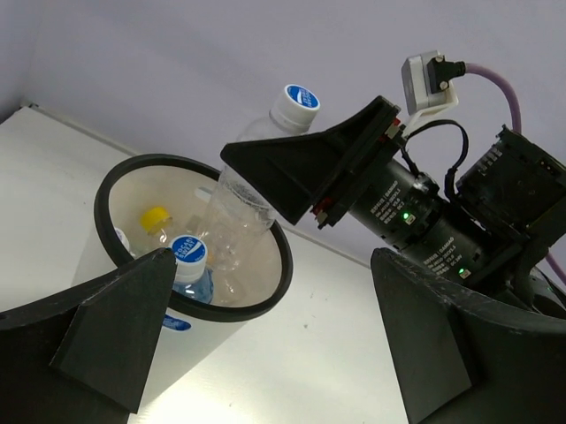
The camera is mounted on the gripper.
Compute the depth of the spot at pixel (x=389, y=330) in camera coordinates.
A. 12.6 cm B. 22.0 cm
A
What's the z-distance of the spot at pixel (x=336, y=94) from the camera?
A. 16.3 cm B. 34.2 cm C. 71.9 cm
C
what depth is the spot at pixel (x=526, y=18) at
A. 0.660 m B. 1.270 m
A
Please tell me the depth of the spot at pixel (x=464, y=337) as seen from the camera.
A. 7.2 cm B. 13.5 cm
A
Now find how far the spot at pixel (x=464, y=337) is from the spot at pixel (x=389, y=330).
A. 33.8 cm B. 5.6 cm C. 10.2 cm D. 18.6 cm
B
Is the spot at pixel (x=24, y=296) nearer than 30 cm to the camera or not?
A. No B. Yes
A
